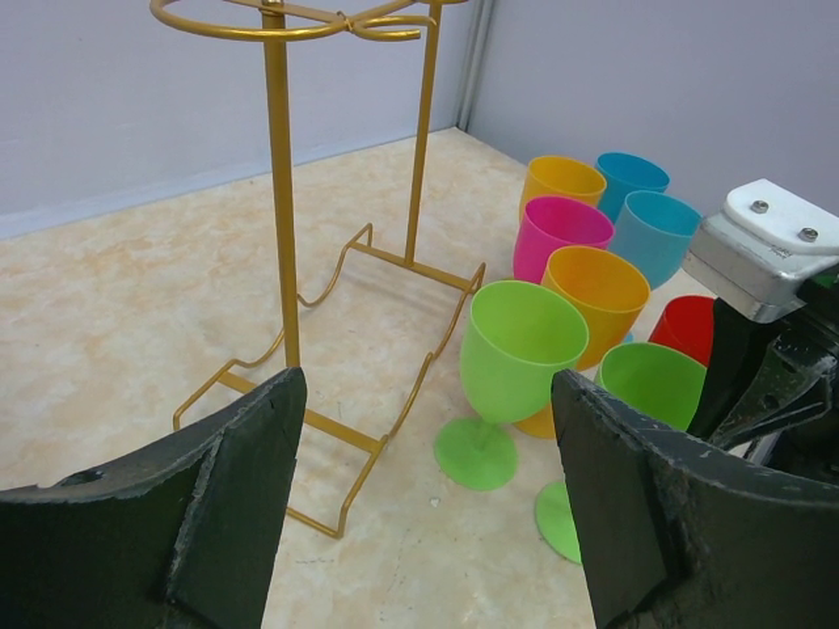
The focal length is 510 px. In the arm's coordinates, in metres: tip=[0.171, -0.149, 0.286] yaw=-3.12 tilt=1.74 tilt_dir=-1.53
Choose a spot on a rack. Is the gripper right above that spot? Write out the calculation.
Rack: pixel (336, 22)
Spot straight below the gripper: below the picture
Gap right in the picture ≈ -0.047 m
Gap up in the picture ≈ 0.131 m
Picture right, in the arm's axes = (cos(yaw), sin(yaw)) = (cos(-3.12), sin(-3.12)) = (-1.000, -0.022)
Picture up, in the arm's axes = (-sin(yaw), cos(yaw)) = (0.022, -1.000)
Move = gap right · picture right + gap up · picture up = -0.047 · (-1.000, -0.022) + 0.131 · (0.022, -1.000) = (0.050, -0.130) m
Goal = tip + move = (0.171, -0.149) + (0.050, -0.130) = (0.221, -0.279) m
Distance to move = √(0.050² + (-0.130)²) = 0.139 m
Lined up (within 0.02 m)? 0.139 ≥ 0.02, so no
